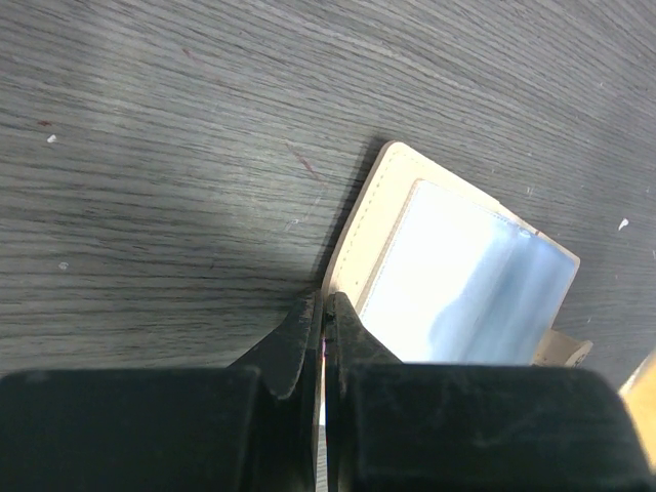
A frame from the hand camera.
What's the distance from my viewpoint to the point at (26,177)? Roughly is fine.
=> 0.10 metres.
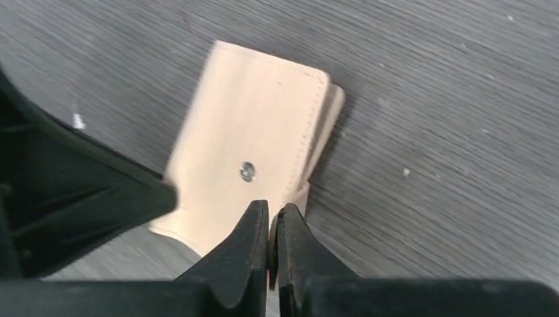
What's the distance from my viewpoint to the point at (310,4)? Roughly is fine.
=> 0.21 metres.
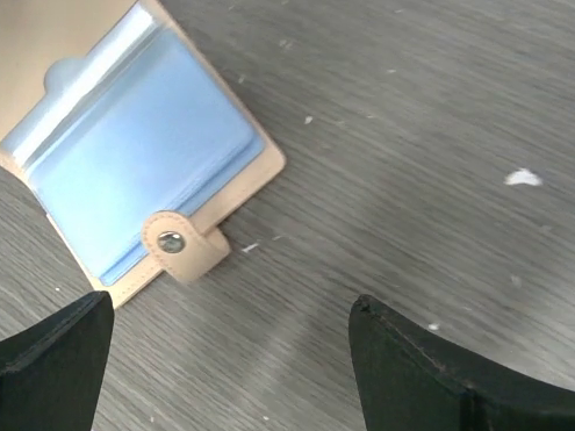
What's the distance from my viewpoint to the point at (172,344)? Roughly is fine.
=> 0.22 metres.
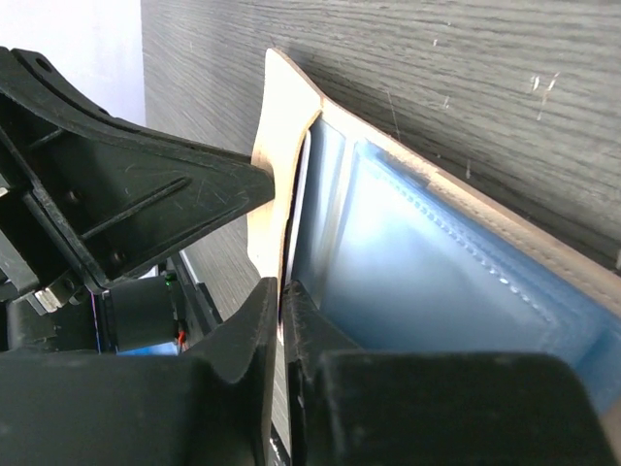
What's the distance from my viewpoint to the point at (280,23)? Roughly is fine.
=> 0.17 metres.
